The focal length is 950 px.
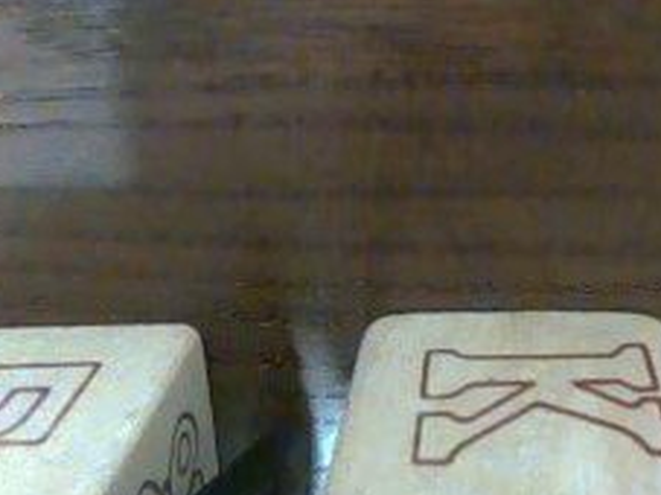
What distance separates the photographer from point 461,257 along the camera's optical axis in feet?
0.292

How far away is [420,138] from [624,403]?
29mm

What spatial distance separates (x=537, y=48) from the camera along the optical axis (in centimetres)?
8.0

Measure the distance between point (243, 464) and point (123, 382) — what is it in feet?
0.041

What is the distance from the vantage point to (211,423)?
3.76 inches

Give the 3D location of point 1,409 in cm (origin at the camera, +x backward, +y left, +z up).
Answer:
(-8.5, 2.6, -1.3)

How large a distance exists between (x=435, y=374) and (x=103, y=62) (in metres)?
0.040

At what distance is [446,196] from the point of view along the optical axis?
0.087m

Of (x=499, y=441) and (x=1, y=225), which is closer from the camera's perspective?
(x=499, y=441)

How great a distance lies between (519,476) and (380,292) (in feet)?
0.089

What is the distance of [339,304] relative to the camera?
0.304 feet

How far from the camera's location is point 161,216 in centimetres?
9.2

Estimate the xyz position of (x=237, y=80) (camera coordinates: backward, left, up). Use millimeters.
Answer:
(-85, 8, 15)

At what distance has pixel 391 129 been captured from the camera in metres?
0.085

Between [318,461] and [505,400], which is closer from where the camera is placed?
[505,400]

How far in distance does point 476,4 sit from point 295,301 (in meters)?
0.033

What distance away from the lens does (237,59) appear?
0.085 metres

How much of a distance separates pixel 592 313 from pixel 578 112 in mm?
20

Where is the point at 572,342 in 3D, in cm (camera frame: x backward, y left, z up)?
(-8.5, -2.2, -0.9)

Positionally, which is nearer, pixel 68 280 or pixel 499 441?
pixel 499 441

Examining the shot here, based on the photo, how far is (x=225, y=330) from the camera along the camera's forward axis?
96mm
